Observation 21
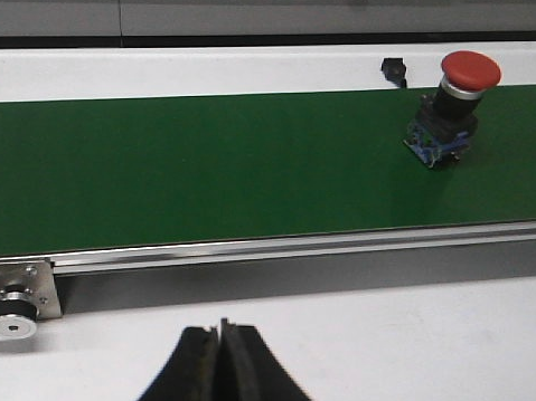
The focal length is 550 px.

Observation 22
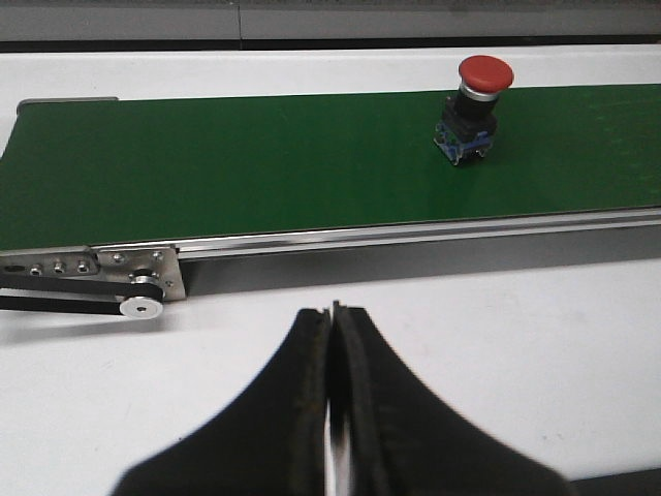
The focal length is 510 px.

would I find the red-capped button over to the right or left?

right

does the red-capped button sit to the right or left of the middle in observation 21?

right

